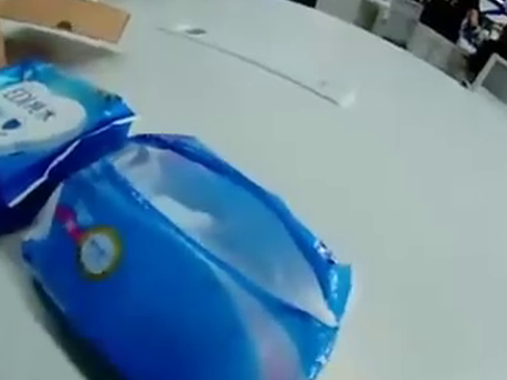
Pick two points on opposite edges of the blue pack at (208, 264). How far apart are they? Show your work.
Actual size ≈ 8.6 cm
Edge pixels: (110, 365), (275, 197)
Size in the image = √((275 − 110)² + (365 − 197)²) = 235 px
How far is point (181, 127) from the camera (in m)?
0.255
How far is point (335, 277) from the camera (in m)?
0.110
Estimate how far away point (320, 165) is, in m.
0.251
